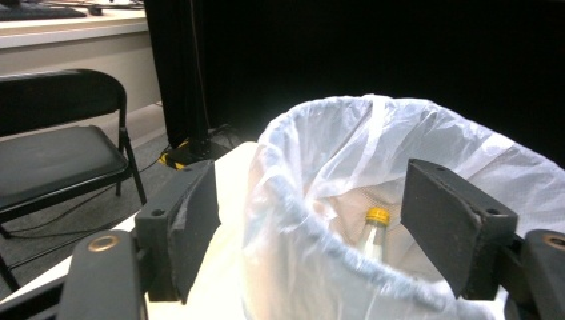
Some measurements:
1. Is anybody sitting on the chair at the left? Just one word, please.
No
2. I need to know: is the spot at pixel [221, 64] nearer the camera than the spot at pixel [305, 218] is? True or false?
False.
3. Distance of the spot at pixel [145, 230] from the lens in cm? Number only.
6.6
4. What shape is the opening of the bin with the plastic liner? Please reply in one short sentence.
The opening of the bin is rounded.
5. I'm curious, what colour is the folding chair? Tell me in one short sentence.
The folding chair is black.
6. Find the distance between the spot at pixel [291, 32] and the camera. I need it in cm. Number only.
137.1
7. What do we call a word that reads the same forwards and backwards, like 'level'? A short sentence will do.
A word that reads the same both ways is called a palindrome.
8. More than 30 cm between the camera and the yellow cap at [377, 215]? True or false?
True.
